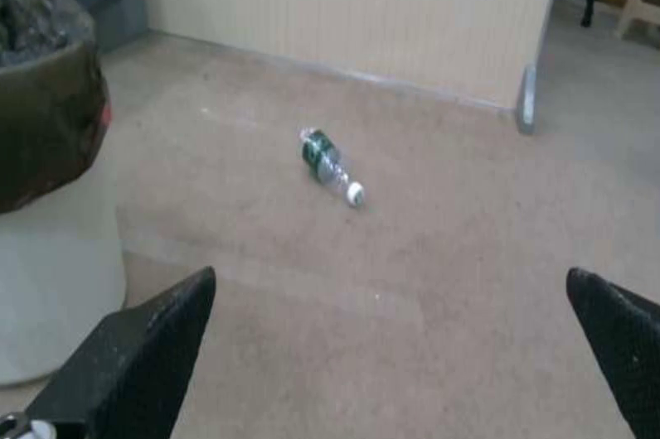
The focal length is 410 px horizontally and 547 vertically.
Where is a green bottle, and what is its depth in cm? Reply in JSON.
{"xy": [329, 164], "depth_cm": 79.5}
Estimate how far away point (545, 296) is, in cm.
64.9
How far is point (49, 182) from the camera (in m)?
0.357
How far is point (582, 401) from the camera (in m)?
0.511
